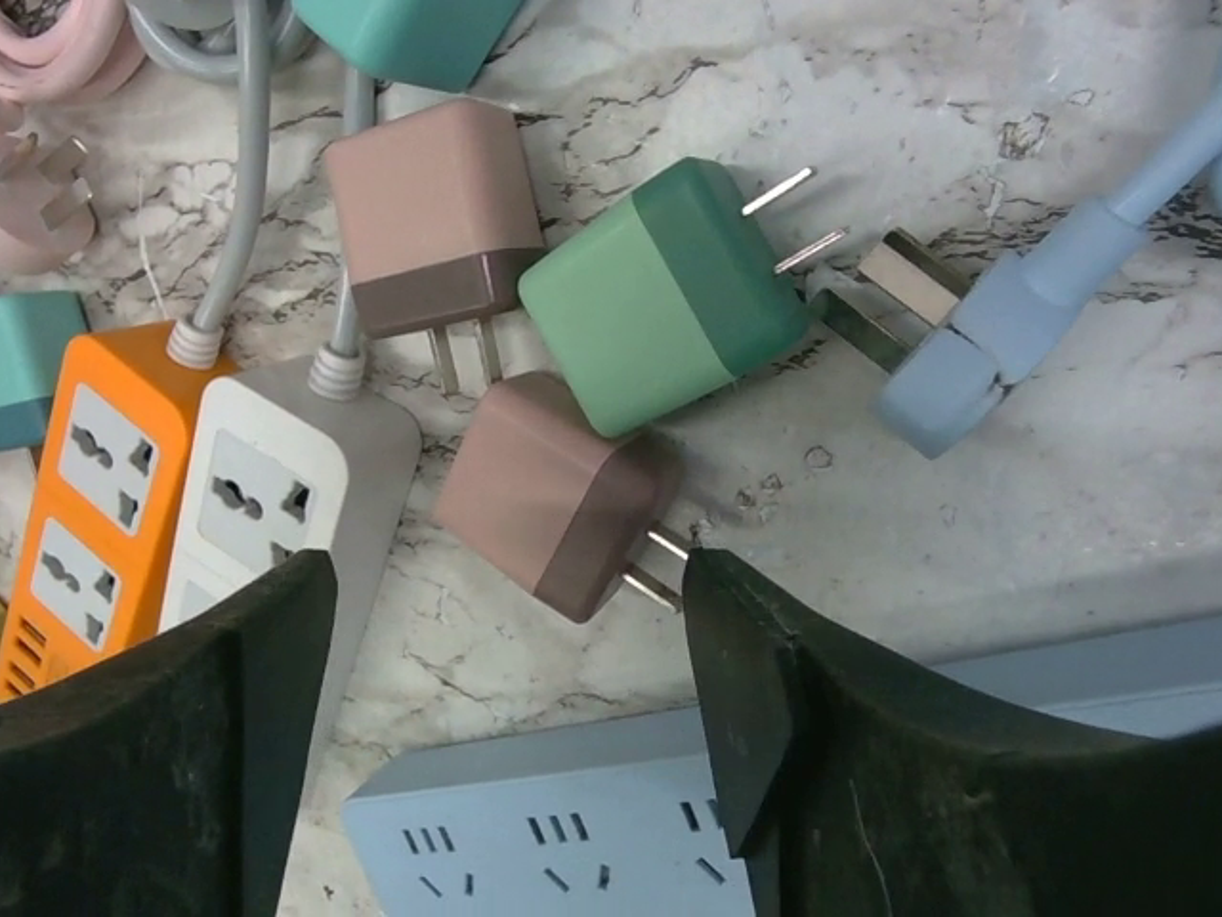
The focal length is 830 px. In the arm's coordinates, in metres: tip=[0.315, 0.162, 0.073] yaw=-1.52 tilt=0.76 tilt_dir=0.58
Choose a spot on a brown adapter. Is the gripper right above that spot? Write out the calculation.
Brown adapter: pixel (556, 495)
Spot straight below the gripper: (580, 516)
Error right in the picture ≈ -0.006 m
Error up in the picture ≈ 0.004 m
Picture right, in the arm's axes = (cos(yaw), sin(yaw)) = (cos(-1.52), sin(-1.52)) = (0.051, -0.999)
Picture up, in the arm's axes = (-sin(yaw), cos(yaw)) = (0.999, 0.051)
Move = error right × picture right + error up × picture up = -0.006 × (0.051, -0.999) + 0.004 × (0.999, 0.051) = (0.004, 0.006) m
Goal = tip + move = (0.315, 0.162) + (0.004, 0.006) = (0.319, 0.168) m
Distance to move = √(0.004² + 0.006²) = 0.007 m
Lined up (within 0.02 m)? 0.007 < 0.02, so yes
